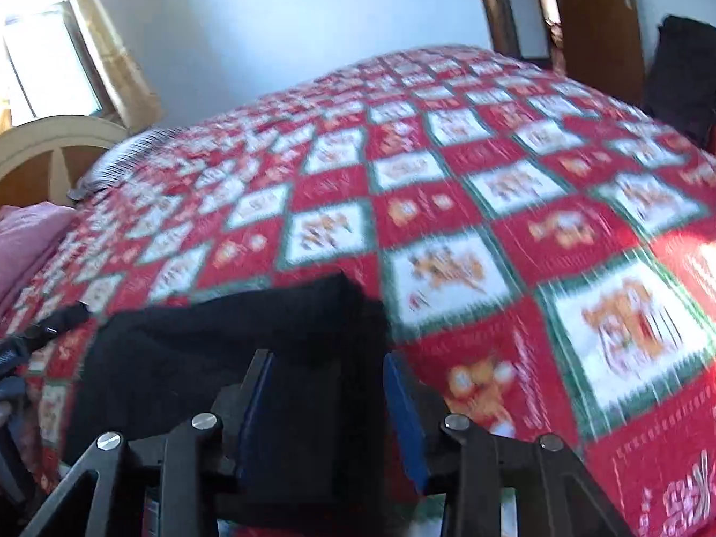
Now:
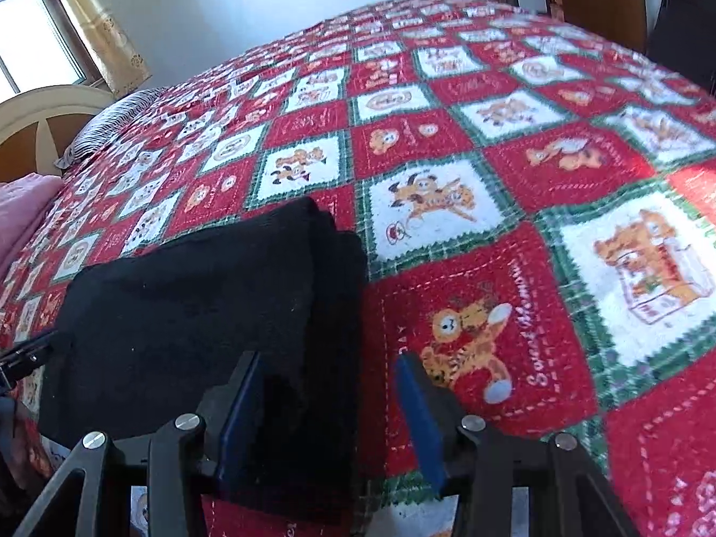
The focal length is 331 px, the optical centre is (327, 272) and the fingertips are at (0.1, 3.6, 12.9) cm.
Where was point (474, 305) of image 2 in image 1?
[483, 364]
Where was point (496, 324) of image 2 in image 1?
[500, 379]
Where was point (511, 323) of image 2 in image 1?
[512, 379]
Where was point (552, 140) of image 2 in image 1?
[552, 214]
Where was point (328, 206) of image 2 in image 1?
[356, 274]
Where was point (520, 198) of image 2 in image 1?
[523, 271]
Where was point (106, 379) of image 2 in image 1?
[134, 417]
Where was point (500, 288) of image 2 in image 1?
[504, 351]
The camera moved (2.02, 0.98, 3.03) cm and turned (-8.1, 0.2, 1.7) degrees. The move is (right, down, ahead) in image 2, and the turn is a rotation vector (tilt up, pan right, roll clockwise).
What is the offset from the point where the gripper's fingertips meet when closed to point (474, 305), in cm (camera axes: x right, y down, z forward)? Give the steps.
Match in image 1: (483, 364)
Lens distortion: too large to triangulate
Depth by eye ≈ 12.8 cm
Right of the camera ≈ 6.2 cm
Down from the camera ≈ 1.4 cm
From the fingertips = (right, down, depth) − fingertips = (6.2, 1.4, 12.8) − (0.1, 3.6, 12.9) = (6.1, -2.2, -0.1) cm
If I closed now, would that point be between the fingertips? no
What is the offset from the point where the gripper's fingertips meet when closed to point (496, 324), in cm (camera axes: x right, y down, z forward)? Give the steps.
Match in image 1: (500, 379)
Lens distortion: too large to triangulate
Depth by eye ≈ 11.6 cm
Right of the camera ≈ 6.6 cm
Down from the camera ≈ 2.0 cm
From the fingertips = (right, down, depth) − fingertips = (6.6, 2.0, 11.6) − (0.1, 3.6, 12.9) = (6.5, -1.6, -1.3) cm
If I closed now, would that point be between the fingertips? no
